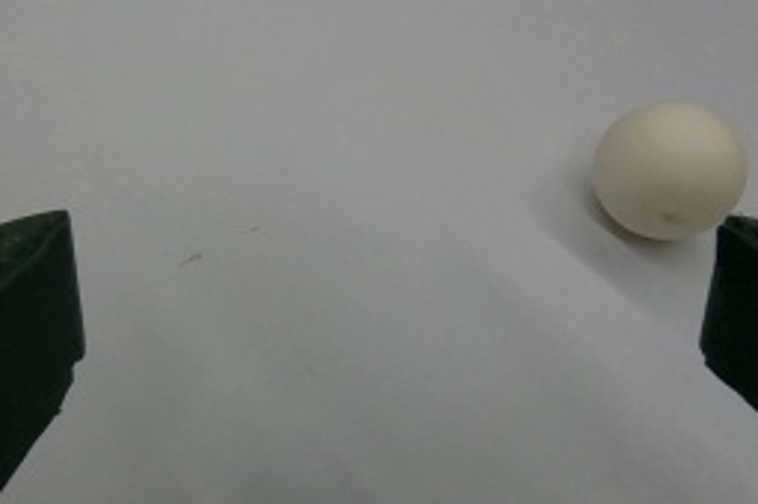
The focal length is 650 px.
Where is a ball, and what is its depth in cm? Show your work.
Location: (667, 167)
Edges: (670, 102), (670, 238)
Apparent span = 238 - 102 = 136 px
True span ~ 3.8 cm
Depth = focal length * true span / apparent span = 650 * 3.8 / 136 = 18.2 cm
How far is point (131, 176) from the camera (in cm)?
18.2
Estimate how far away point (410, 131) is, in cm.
21.0
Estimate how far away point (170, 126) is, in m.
0.196
